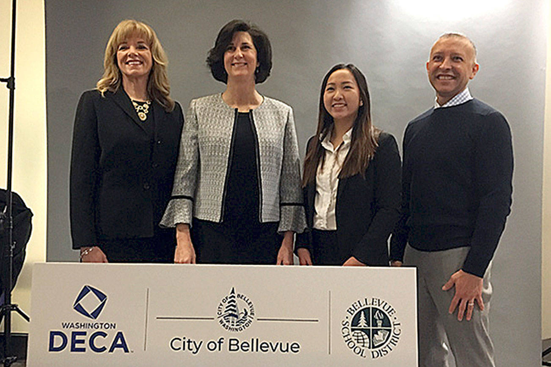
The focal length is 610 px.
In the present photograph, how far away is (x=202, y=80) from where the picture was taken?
3.06 metres

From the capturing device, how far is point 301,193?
2783 millimetres

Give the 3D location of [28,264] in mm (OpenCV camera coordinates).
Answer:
(-1324, 432, 3289)

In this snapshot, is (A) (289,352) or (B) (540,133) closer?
(A) (289,352)

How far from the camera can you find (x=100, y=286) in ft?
7.36

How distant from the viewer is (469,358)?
264 cm

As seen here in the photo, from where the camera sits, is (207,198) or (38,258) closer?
(207,198)

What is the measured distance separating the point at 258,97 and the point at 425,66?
89cm

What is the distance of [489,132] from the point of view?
2.64 metres

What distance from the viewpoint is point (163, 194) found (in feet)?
8.99

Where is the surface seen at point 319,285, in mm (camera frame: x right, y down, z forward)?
(162, 374, 2248)

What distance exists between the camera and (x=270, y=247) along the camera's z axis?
274cm

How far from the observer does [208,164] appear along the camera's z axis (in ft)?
8.79

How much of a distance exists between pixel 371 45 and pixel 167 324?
1727 millimetres

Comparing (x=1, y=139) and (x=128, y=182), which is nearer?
(x=128, y=182)

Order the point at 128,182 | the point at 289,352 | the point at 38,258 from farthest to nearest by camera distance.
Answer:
the point at 38,258 → the point at 128,182 → the point at 289,352

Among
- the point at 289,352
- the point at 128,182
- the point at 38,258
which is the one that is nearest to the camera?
the point at 289,352

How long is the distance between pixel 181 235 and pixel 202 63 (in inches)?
36.2

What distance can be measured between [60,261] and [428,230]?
5.90ft

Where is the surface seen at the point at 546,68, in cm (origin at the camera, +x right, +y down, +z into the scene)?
(134, -57, 304)

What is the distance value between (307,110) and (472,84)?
83 cm

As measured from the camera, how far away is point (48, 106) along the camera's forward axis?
10.2 feet

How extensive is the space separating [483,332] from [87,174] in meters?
1.85
